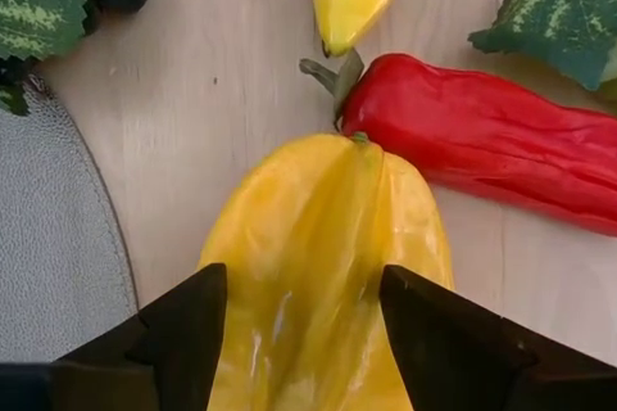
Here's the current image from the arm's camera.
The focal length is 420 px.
In the frame, is the red chili to the right or to the left of the yellow ridged fruit at pixel 320,239?
A) left B) right
B) right
With the red chili as the fixed target, is the yellow ridged fruit at pixel 320,239 moved down or up in the image?
A) down B) up
B) up
